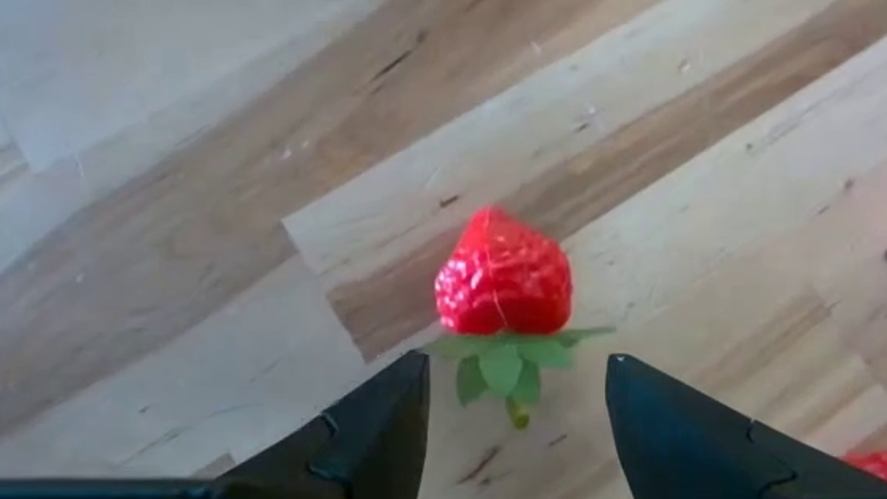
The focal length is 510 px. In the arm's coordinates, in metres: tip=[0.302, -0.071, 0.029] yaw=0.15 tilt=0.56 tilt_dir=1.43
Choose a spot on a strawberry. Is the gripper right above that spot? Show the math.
Strawberry: pixel (502, 273)
Going straight down, the gripper lands at: (493, 379)
Error right in the picture ≈ -0.004 m
Error up in the picture ≈ 0.022 m
Picture right, in the arm's axes = (cos(yaw), sin(yaw)) = (cos(0.15), sin(0.15)) = (0.989, 0.149)
Picture up, in the arm's axes = (-sin(yaw), cos(yaw)) = (-0.149, 0.989)
Move = error right × picture right + error up × picture up = -0.004 × (0.989, 0.149) + 0.022 × (-0.149, 0.989) = (-0.007, 0.021) m
Target = tip + move = (0.302, -0.071) + (-0.007, 0.021) = (0.295, -0.050) m
Length of the move = √((-0.007)² + 0.021²) = 0.022 m
Lined up (within 0.02 m)? 0.022 ≥ 0.02, so no
